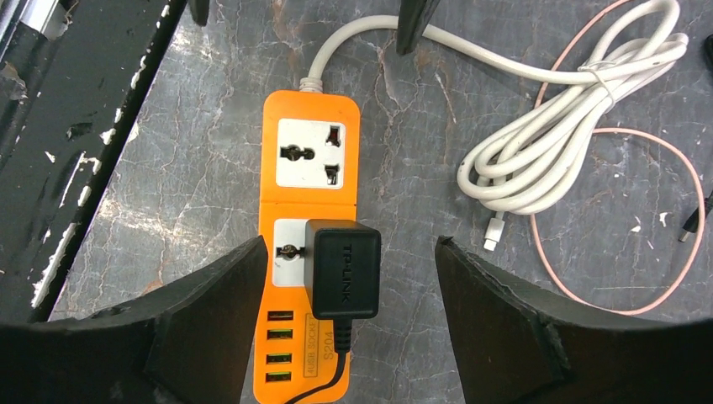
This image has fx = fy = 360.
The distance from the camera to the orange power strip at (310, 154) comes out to 184 mm.
